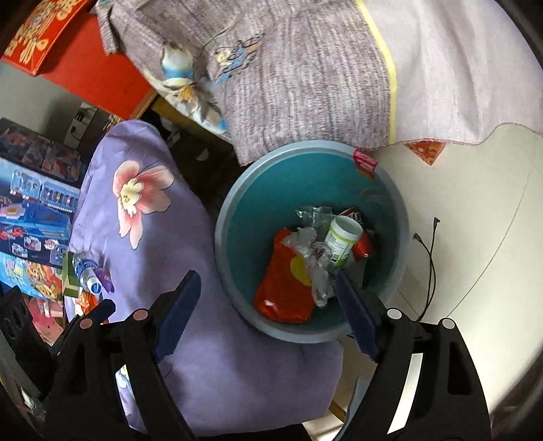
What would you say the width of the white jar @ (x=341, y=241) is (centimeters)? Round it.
5
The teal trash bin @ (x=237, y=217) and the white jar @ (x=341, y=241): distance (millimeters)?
161
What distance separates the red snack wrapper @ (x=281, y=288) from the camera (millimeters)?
272
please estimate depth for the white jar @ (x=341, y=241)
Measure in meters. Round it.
0.31
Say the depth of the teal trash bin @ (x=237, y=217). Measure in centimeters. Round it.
29
